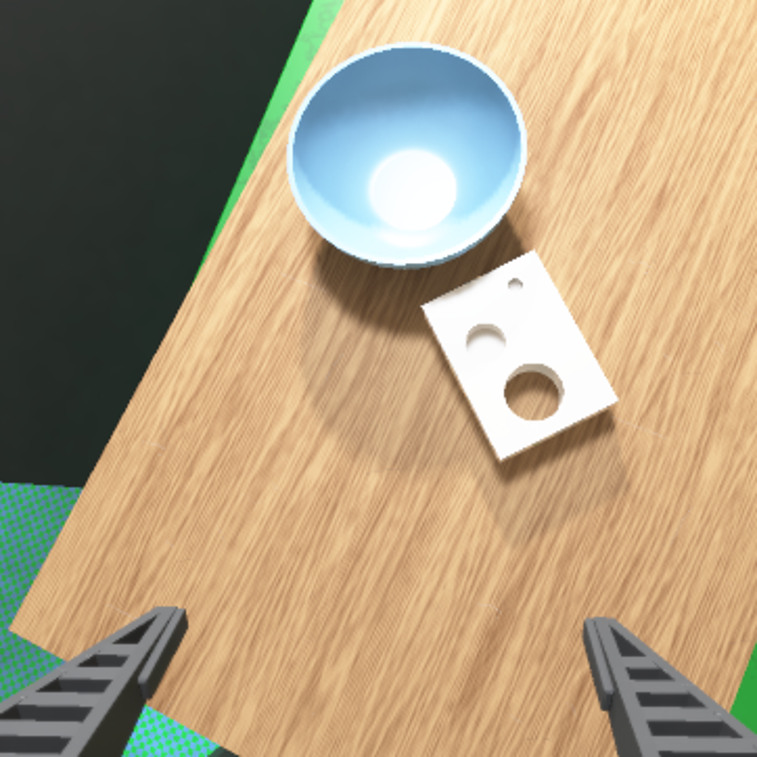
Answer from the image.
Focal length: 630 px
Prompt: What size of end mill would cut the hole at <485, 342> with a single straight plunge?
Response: 2 cm

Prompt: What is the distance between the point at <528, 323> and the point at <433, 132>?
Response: 14 cm

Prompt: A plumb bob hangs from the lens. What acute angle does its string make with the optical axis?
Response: 16 deg

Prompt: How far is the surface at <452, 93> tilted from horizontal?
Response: 60 deg

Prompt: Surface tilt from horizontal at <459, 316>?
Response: 0 deg

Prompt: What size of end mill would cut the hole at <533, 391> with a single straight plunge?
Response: 3 cm

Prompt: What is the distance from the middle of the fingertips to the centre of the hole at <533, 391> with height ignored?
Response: 10 cm

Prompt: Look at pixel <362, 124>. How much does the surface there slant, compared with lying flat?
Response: 48 deg

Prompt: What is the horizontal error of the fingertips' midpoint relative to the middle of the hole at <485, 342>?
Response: 12 cm

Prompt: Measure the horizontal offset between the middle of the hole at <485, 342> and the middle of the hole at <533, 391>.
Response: 4 cm

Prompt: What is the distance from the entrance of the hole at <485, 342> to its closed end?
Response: 1 cm

